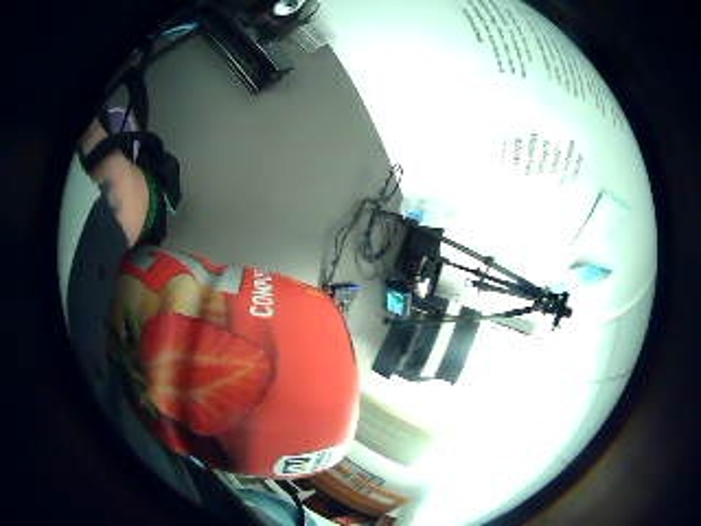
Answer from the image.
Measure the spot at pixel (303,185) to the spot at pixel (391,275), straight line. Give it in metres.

0.449 metres

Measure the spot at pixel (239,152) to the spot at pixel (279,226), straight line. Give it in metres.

0.131 metres

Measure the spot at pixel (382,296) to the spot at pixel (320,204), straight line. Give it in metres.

0.416 metres

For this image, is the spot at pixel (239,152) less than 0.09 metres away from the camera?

no

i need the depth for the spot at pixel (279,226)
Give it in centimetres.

25.8 centimetres

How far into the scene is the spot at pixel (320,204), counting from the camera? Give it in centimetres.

31.5 centimetres

